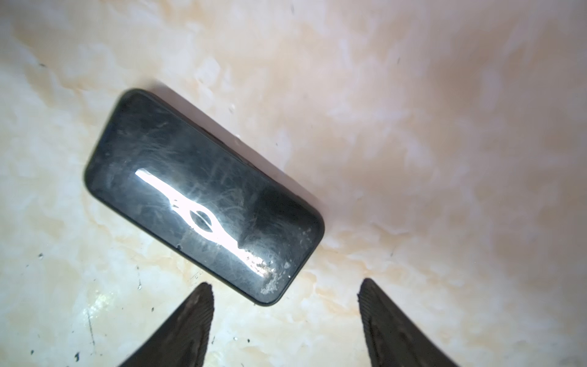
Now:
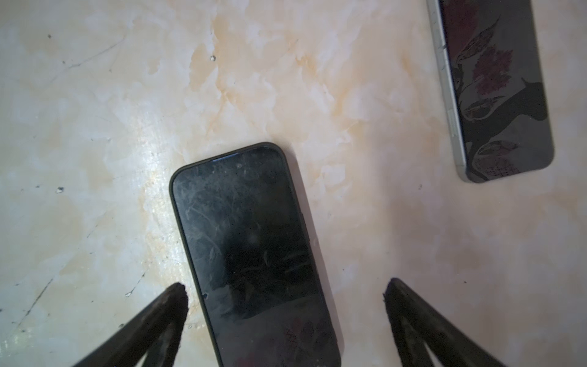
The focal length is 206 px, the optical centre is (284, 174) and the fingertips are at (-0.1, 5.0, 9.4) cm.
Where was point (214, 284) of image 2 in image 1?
[179, 234]
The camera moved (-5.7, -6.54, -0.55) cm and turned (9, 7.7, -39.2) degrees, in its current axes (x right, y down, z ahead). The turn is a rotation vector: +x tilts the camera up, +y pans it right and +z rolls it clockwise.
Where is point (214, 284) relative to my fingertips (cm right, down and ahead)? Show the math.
Same point in image 1: (179, 234)
Lens distortion: small
Corrected for the turn = (179, 234) rotated by (-9, -7.7, 39.2) degrees = (111, 173)
Parallax in y = 173 - 284 = -111 px
Pixels from centre = 173 - 174 = -1 px
Depth = (focal length * move down - pixels from centre * move ahead) / parallax = (206 * (-6.54) - (-1) * (-0.55)) / (-111) = (-1347.24 - 0.55) / (-111) = -1347.79 / (-111) = 12.1 cm
Right of the camera ≈ -4.1 cm
Down from the camera ≈ 6.0 cm
Offset = (right, down, depth) - fingertips = (-4.1, 6.0, 12.1) - (-0.1, 5.0, 9.4) = (-4.0, 1.0, 2.7) cm
Between the fingers? no
